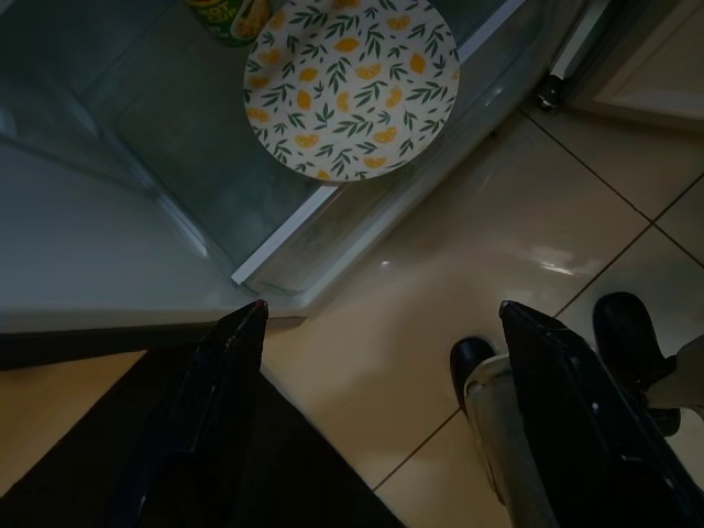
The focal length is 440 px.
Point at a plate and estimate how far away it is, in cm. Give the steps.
Position in the image: (353, 79)
Edge pixels: (244, 90), (457, 90)
Apparent size = 457 - 244 = 213 px
Physical size: about 13.2 cm
Depth = focal length * physical size / apparent size = 440 * 13.2 / 213 = 27.3 cm
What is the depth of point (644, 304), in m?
0.524
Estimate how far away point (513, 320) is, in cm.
10.5
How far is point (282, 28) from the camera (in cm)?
28.4
